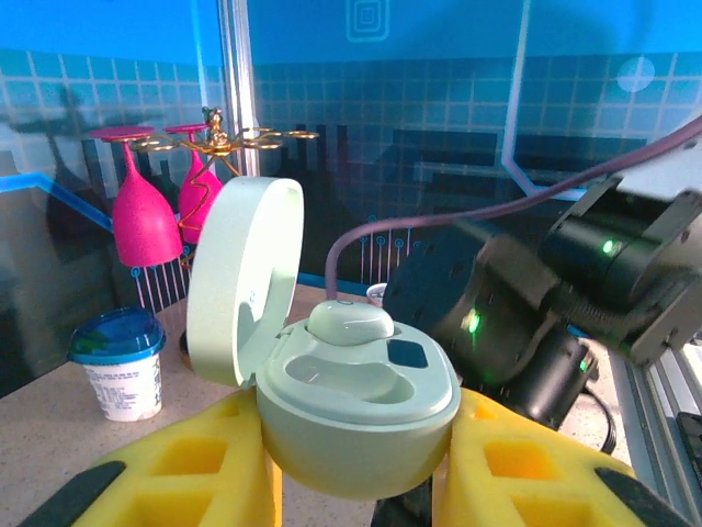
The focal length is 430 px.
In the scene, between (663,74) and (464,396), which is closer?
(464,396)

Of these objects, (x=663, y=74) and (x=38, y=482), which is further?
(x=663, y=74)

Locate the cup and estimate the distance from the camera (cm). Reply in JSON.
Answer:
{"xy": [119, 360], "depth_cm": 44.2}

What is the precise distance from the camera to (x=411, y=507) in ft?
0.65

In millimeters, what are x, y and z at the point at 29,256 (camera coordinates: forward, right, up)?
(538, -410, 8)

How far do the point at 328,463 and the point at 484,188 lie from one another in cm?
69.6

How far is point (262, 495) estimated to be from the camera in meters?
0.07

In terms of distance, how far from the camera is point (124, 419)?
19.15 inches

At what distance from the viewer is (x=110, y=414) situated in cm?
48.3

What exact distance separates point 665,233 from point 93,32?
0.69m

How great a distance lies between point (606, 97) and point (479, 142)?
0.18 m

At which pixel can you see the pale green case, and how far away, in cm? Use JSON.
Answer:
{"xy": [358, 417], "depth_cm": 6.6}

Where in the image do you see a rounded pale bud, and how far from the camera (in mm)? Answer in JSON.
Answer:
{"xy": [349, 321], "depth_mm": 92}

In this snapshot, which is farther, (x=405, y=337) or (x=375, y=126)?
(x=375, y=126)

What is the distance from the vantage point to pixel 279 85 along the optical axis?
79.8 cm

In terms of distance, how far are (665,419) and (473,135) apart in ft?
1.53

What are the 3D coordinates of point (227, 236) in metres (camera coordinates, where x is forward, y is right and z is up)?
(0.068, -0.020, 0.004)

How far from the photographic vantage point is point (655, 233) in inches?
8.23

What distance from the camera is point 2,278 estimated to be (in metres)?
0.52

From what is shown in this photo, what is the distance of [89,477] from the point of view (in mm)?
58
